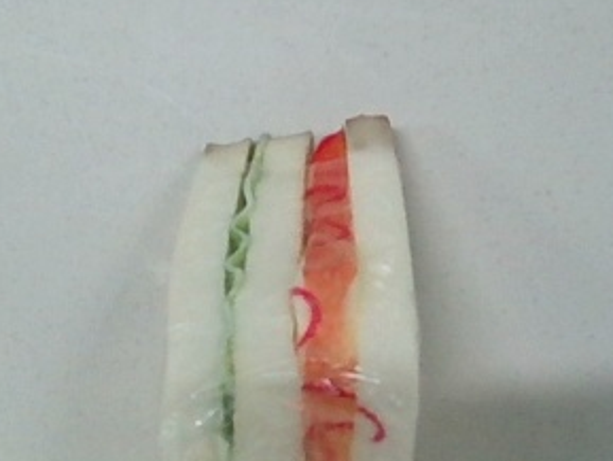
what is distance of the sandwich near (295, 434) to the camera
0.135 metres

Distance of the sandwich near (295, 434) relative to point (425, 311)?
0.077 metres

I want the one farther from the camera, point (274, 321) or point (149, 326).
point (149, 326)

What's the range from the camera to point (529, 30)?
0.205 metres

